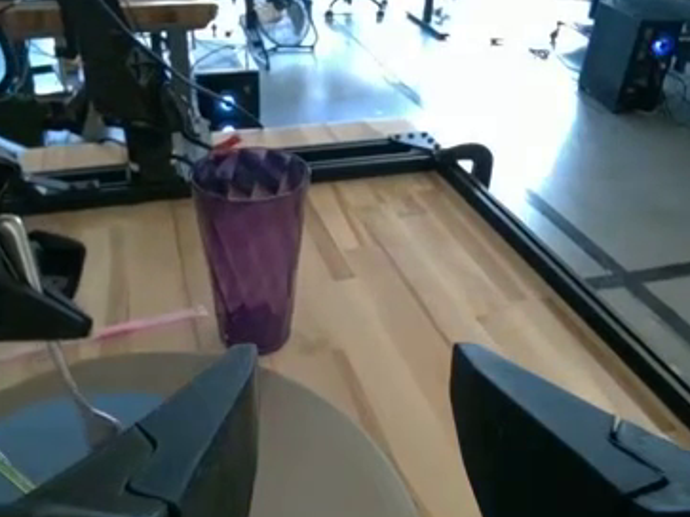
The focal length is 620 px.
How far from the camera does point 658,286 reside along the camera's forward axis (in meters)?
2.100

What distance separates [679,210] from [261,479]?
256.6cm

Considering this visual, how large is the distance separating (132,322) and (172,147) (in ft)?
0.840

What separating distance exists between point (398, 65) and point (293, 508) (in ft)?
12.421

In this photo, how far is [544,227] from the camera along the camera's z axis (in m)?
2.378

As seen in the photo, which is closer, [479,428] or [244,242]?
[479,428]

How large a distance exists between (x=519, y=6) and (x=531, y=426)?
17.523 ft

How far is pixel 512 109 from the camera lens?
11.124 feet

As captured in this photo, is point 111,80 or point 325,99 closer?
point 111,80

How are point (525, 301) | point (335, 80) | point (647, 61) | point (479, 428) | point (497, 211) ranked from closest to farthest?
point (479, 428)
point (525, 301)
point (497, 211)
point (647, 61)
point (335, 80)

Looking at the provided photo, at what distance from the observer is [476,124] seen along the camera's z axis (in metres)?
3.196

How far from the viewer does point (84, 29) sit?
58.0cm

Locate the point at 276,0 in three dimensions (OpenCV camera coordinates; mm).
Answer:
(-468, -1742, 4192)

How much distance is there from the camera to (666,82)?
351.4 centimetres

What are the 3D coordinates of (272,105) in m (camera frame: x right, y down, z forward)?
(-0.388, -0.811, 3.284)

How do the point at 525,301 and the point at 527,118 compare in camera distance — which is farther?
the point at 527,118

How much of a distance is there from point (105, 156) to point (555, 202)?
2.100 metres

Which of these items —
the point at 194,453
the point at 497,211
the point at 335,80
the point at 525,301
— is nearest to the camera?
the point at 194,453

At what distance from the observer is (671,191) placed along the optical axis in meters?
2.688

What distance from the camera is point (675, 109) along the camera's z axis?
347.1 cm

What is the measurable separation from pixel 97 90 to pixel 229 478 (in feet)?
2.102

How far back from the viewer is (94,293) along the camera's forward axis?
0.578 metres

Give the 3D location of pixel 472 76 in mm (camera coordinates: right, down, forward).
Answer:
(762, -1094, 3801)
